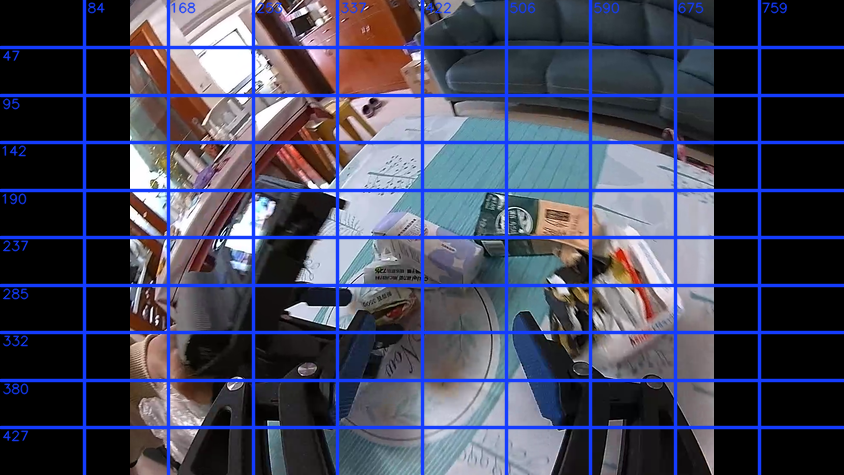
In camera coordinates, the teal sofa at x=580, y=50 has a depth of 97.1 cm.
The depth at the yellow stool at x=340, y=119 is 146.9 cm.
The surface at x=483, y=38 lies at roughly 127.5 cm from the camera.
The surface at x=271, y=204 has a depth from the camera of 12.0 cm.
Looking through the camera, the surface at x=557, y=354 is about 7.8 cm away.
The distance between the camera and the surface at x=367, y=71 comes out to 229.1 cm.
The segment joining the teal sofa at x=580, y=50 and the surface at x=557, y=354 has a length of 160.3 cm.
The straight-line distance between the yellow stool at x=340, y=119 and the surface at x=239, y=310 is 161.4 cm.
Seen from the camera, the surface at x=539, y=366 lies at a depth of 7.8 cm.
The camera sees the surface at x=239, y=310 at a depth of 10.7 cm.
